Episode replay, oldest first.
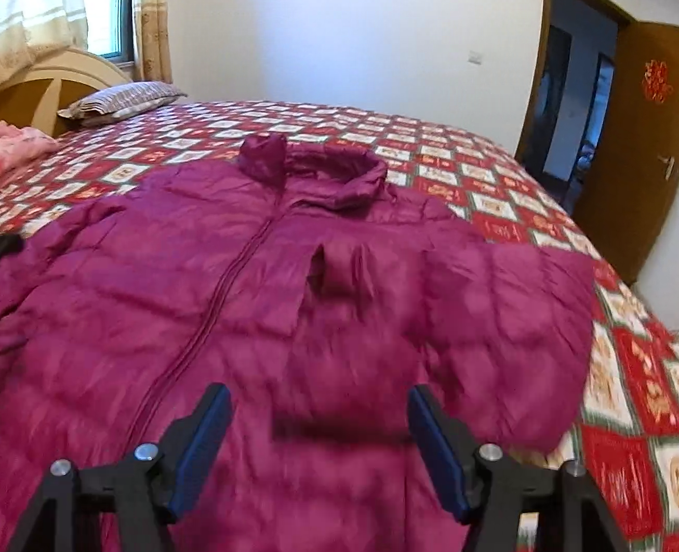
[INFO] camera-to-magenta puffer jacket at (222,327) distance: 0.203 m
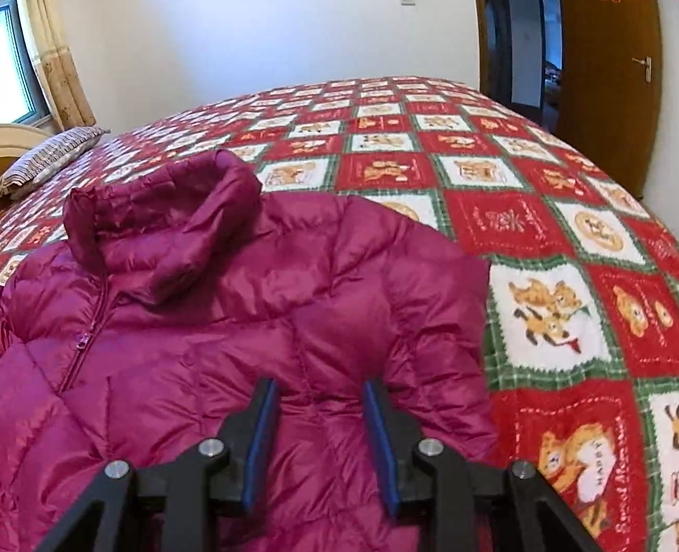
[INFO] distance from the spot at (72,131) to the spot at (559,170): 1.796 m
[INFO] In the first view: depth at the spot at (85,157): 0.611 m
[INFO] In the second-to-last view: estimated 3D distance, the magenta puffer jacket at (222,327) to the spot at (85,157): 0.810 m
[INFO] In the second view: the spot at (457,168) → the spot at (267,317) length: 0.251 m
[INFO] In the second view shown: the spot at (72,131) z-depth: 1.018 m
